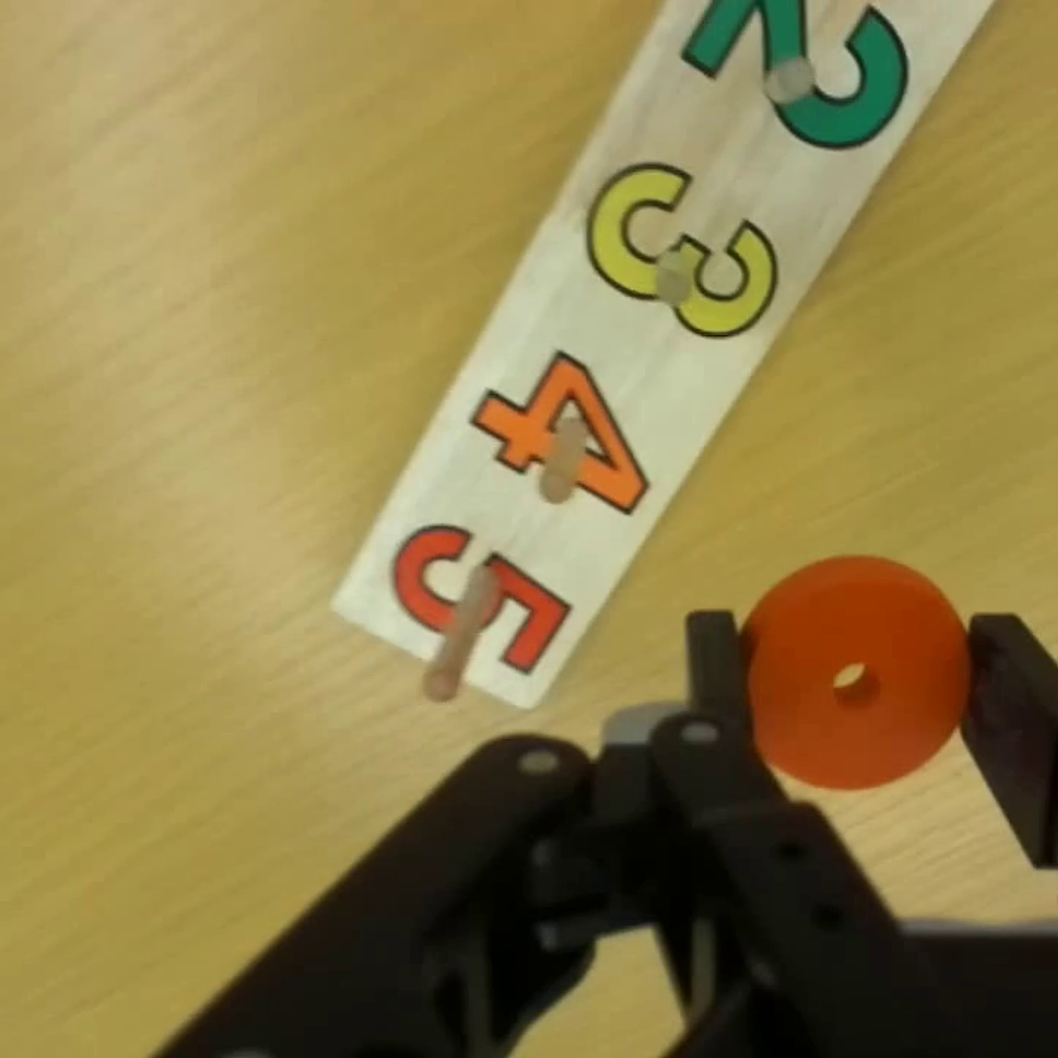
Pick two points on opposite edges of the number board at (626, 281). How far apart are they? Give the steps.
Real span ~ 5.4 cm
Endpoints: (539, 225), (759, 366)
Span in pixels = sqrt((759 - 539)**2 + (366 - 225)**2) = 261 px
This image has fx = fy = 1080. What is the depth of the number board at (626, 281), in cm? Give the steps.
Depth = focal length * real span / span in pixels = 1080 * 5.4 / 261 = 22.3 cm
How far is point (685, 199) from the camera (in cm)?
21.8
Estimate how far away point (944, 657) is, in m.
0.16
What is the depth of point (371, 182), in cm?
22.7
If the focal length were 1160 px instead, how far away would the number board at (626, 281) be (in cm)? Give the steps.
Depth = focal length * real span / span in pixels = 1160 * 5.4 / 261 = 24.0 cm
